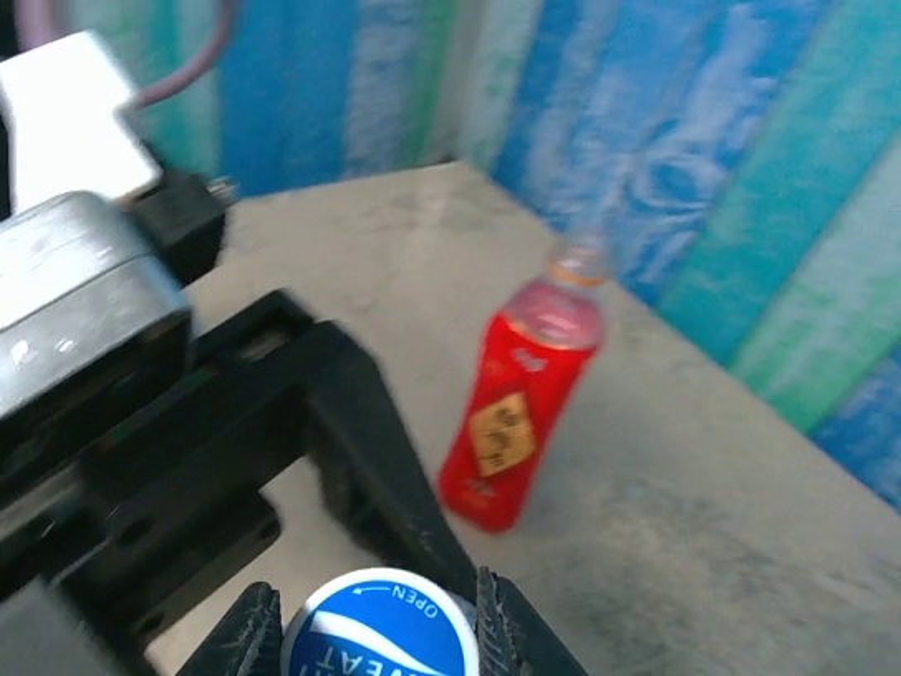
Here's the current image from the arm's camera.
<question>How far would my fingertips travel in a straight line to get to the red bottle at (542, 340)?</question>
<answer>10.2 inches.</answer>
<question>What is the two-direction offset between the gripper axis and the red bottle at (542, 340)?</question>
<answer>3.3 inches right / 2.2 inches down.</answer>
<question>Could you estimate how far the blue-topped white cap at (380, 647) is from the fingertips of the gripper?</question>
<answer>0.6 inches.</answer>
